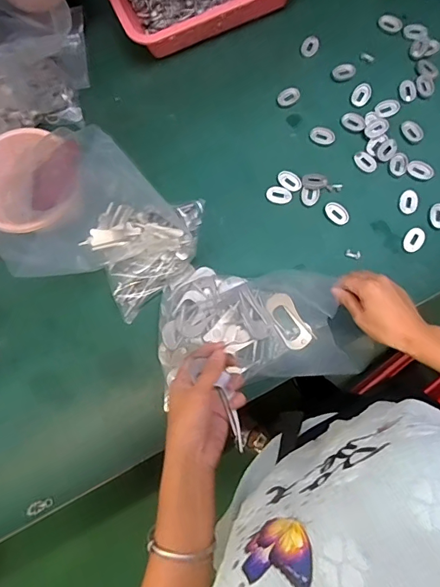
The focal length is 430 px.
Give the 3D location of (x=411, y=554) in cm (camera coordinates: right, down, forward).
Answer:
(8.2, 11.2, 18.4)

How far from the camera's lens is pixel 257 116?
2.246ft

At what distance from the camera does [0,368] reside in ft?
2.097

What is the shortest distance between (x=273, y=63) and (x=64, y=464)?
2.320 feet

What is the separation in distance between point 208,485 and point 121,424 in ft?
0.830

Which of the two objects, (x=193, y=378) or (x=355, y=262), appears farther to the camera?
(x=355, y=262)

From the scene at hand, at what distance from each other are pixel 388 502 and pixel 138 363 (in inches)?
18.14

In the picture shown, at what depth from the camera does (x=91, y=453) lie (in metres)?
0.606

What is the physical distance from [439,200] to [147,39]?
525 mm

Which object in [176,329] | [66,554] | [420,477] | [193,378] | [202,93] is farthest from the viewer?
[66,554]

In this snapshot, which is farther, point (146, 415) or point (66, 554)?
point (66, 554)

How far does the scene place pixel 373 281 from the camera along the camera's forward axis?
47.2 centimetres

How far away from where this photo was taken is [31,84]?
66.6 cm

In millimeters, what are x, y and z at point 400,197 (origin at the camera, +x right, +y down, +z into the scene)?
(273, -146, 634)

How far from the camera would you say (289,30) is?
713 mm

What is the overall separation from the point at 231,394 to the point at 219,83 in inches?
21.10

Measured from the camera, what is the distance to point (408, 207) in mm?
631

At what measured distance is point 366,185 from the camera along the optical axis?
2.113ft

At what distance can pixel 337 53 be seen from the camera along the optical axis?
695 millimetres

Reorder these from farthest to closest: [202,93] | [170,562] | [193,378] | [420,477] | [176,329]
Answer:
[202,93], [176,329], [193,378], [170,562], [420,477]

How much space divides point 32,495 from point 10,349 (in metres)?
0.207

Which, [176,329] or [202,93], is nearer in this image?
[176,329]

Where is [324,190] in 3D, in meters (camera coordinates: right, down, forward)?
(0.162, -0.159, 0.646)
